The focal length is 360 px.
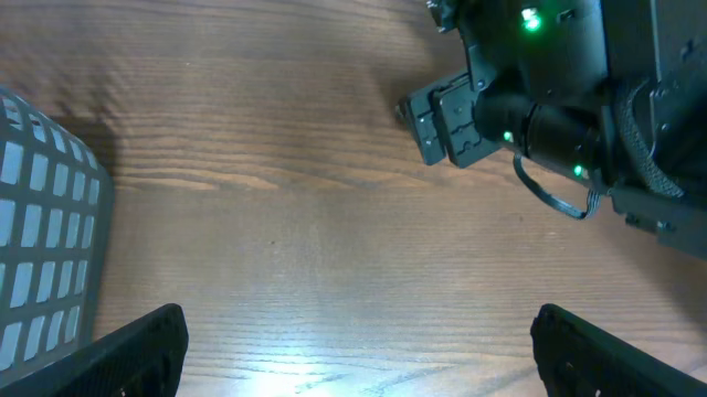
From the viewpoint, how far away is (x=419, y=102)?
0.27 meters

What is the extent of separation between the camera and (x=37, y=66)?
0.37m

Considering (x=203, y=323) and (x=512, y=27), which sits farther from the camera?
(x=203, y=323)

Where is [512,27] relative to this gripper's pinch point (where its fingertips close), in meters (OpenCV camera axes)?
(0.073, -0.114, 0.071)

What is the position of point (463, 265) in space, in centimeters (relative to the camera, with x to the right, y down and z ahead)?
(11.0, 6.8, 37.3)

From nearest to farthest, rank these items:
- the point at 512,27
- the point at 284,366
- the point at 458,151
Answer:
1. the point at 512,27
2. the point at 458,151
3. the point at 284,366

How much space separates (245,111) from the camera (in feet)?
1.25

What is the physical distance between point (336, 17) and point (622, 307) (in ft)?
1.47

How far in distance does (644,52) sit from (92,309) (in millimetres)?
430

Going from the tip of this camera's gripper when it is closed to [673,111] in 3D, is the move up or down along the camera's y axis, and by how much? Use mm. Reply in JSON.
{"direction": "up", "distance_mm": 72}

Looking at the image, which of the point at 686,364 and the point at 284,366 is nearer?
the point at 284,366

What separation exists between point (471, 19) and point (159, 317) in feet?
0.80

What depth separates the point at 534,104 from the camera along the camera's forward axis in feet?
0.72

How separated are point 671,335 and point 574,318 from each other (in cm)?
42.9

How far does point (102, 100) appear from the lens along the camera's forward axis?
369mm

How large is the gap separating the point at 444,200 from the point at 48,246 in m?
0.34

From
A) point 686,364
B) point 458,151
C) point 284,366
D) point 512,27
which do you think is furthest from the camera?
point 686,364

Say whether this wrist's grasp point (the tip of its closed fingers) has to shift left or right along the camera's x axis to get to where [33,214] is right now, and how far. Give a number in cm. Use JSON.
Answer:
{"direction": "left", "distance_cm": 20.5}

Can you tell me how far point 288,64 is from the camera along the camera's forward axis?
393 mm

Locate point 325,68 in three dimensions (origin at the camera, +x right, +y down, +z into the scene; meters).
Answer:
(-0.035, -0.145, 0.395)

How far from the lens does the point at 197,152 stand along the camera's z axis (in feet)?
1.21

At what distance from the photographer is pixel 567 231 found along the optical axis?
38.8 centimetres

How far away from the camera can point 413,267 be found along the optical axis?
368 mm

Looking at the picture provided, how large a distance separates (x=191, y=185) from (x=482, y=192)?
30.4 centimetres

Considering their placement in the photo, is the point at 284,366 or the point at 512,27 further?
the point at 284,366

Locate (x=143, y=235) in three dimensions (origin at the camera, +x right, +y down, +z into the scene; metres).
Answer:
(-0.211, 0.035, 0.351)

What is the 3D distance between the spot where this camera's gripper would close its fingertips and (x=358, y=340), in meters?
0.28
